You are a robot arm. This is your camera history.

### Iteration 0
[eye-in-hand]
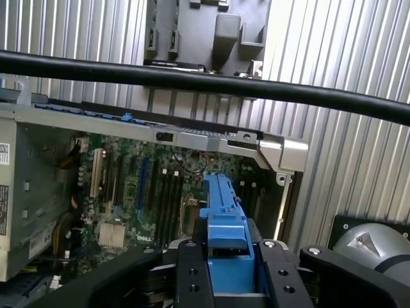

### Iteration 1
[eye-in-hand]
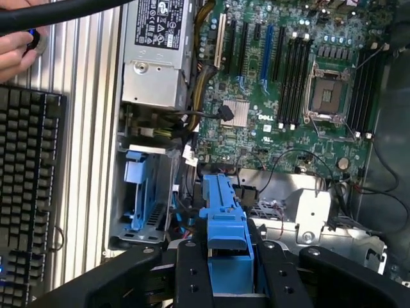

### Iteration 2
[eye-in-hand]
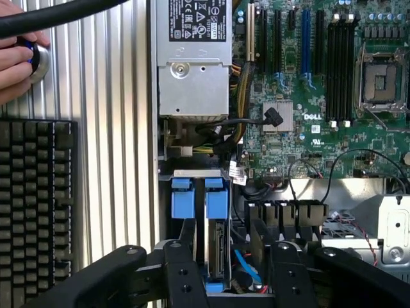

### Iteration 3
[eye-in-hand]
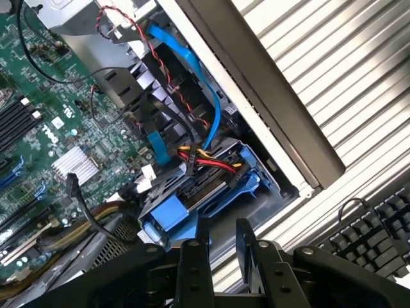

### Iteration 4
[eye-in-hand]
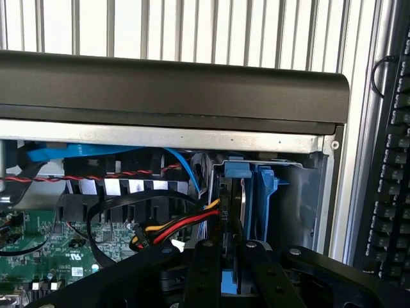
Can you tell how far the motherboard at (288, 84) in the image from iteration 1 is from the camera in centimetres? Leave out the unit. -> 43.5
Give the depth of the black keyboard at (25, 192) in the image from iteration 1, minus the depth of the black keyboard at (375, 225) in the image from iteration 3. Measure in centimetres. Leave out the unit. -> 7.8
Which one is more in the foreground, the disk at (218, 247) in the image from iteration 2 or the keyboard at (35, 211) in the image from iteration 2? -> disk
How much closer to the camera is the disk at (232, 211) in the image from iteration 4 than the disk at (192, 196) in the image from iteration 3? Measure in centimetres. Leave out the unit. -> 5.5
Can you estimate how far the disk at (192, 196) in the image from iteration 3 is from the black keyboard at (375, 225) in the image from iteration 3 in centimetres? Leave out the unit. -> 30.4
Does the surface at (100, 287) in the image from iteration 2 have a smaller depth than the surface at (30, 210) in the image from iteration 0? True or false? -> True.
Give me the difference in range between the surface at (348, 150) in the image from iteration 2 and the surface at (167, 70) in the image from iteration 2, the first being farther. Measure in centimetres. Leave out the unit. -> 15.8
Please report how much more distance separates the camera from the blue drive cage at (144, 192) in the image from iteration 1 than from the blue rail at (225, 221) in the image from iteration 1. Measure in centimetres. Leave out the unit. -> 24.6
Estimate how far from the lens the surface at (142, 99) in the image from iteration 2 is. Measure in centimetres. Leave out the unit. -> 39.0
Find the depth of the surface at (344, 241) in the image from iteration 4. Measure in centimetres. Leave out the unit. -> 35.1
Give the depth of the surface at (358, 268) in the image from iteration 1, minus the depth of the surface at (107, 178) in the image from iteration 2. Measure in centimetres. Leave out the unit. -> -31.1
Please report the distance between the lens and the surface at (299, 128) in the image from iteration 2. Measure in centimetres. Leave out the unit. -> 37.9
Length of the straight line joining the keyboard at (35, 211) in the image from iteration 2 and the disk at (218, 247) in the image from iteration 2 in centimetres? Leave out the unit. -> 28.5
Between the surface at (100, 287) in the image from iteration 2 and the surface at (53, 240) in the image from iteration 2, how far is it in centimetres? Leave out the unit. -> 35.8
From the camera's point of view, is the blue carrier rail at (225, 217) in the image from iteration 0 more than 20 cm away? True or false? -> False.
